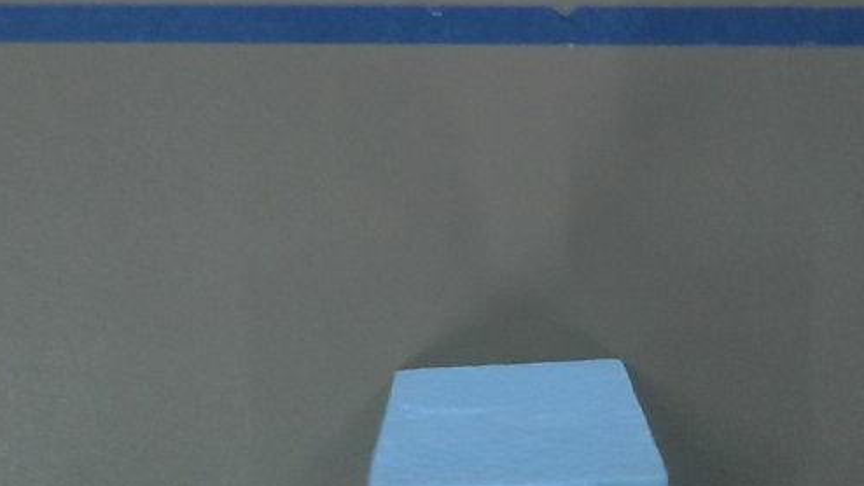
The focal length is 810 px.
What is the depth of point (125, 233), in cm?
21.7
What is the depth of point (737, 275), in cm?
21.4
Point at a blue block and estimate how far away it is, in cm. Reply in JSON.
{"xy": [502, 455], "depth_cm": 17.2}
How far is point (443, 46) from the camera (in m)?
0.21
